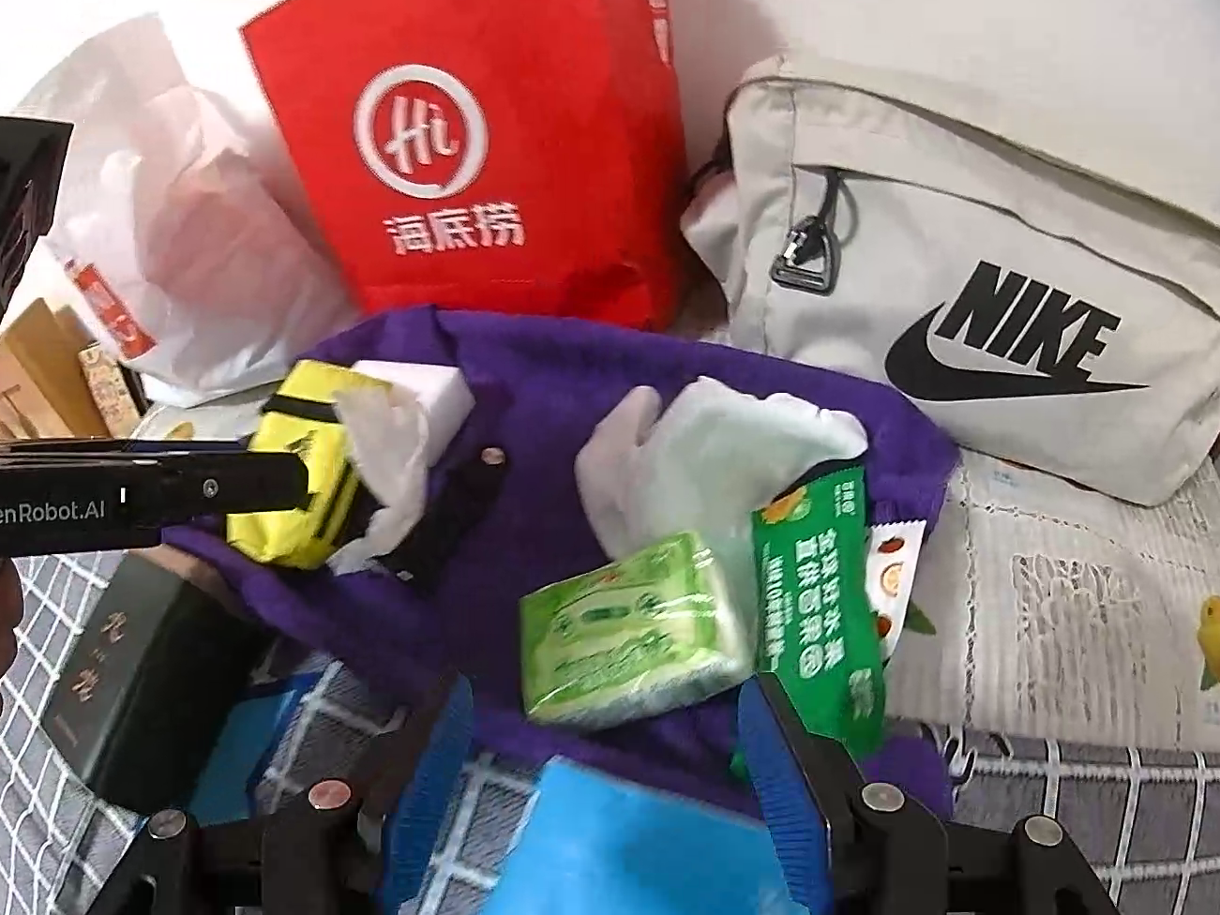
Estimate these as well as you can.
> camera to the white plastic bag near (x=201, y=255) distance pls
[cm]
Approximately 28.7 centimetres.
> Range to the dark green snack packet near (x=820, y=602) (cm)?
The depth is 18.7 centimetres.
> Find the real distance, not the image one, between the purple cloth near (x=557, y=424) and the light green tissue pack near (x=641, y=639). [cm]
~15.2 centimetres
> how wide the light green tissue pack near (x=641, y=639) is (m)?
About 0.076 metres, judging by the image.
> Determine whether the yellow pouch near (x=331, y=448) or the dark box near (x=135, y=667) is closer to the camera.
Going with the dark box.
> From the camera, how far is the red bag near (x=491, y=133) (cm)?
Looks like 24.0 centimetres.
